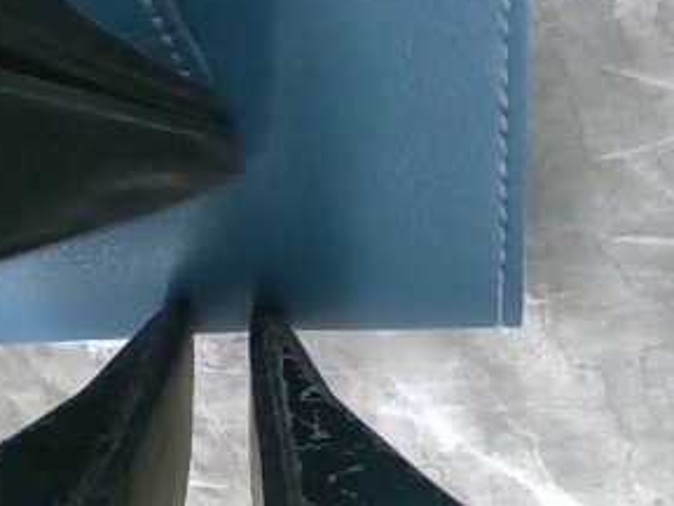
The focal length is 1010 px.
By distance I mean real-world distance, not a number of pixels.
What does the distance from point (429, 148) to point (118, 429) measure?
5.8 cm

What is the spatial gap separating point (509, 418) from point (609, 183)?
0.139 ft

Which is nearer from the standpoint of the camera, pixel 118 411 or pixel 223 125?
pixel 118 411

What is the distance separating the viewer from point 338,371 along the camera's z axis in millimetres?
164

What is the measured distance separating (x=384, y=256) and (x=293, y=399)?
3.9cm

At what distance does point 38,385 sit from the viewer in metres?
0.173

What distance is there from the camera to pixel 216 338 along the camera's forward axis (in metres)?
0.164

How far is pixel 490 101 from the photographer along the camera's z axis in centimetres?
12.9

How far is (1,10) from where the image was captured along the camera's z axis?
3.60 inches

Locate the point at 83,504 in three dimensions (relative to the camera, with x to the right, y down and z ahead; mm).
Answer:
(-20, 19, 78)

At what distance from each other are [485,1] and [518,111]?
0.015m

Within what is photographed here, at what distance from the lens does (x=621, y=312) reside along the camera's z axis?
153 mm

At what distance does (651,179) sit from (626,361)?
30 millimetres

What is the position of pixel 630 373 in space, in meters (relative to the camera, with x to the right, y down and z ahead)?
(0.044, 0.018, 0.158)

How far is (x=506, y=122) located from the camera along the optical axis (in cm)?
13.0

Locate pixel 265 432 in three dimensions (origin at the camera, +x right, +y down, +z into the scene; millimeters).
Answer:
(-7, 17, 98)

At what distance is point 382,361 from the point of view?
0.162 metres

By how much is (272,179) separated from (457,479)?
6.5 centimetres

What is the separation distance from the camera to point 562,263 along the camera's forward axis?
0.495ft
